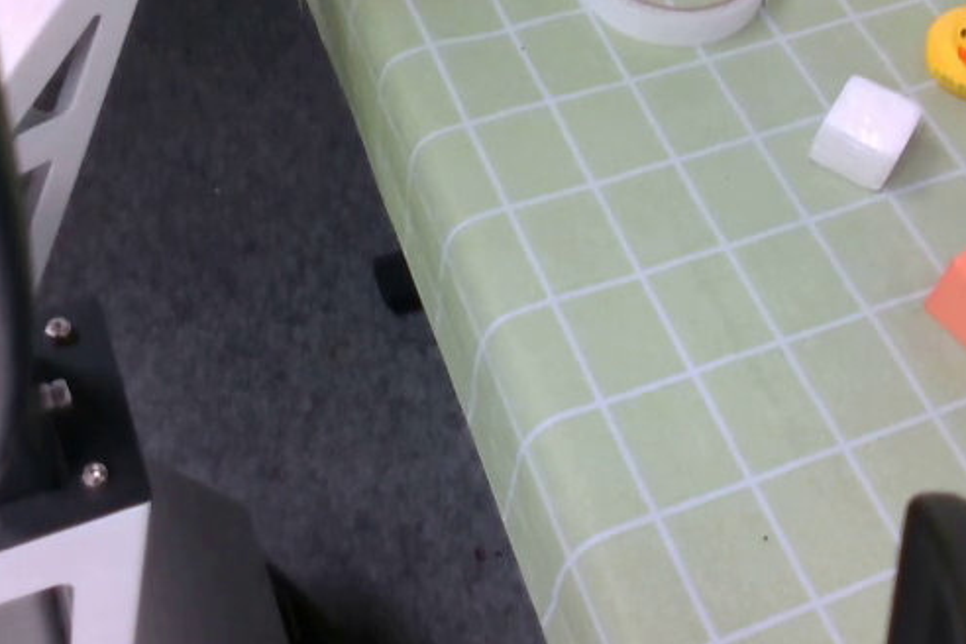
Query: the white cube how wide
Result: 3.4 centimetres, roughly.
